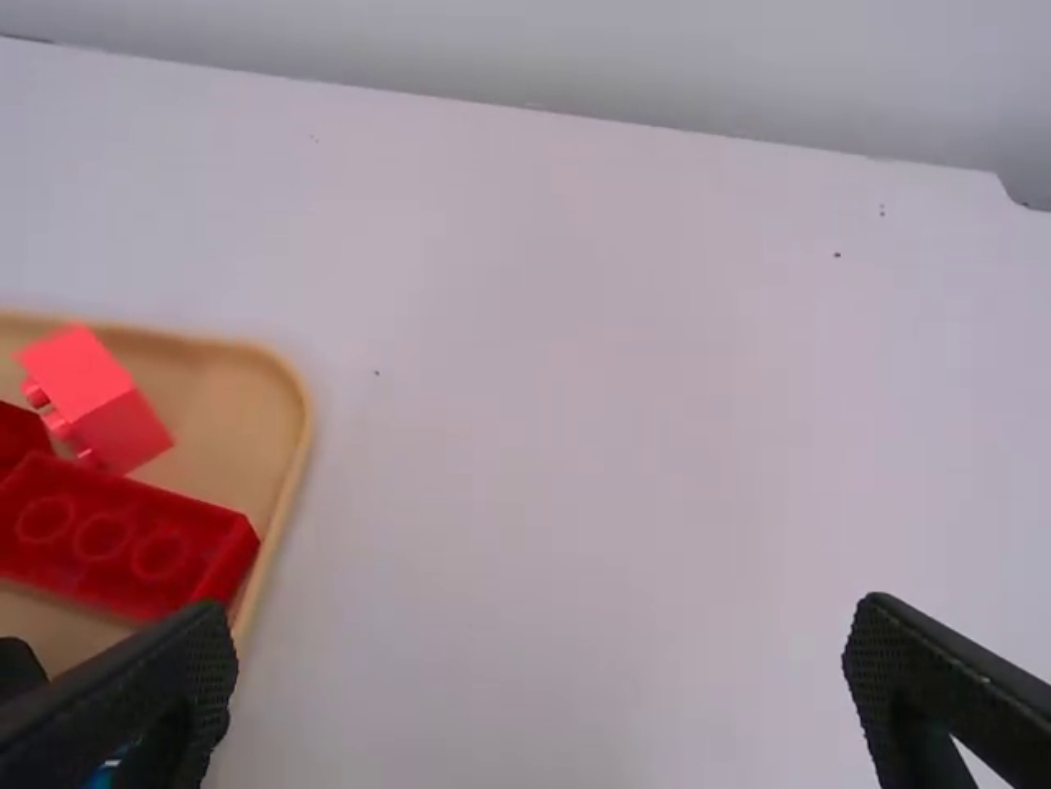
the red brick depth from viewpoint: 16.6 centimetres
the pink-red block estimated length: 4.6 centimetres
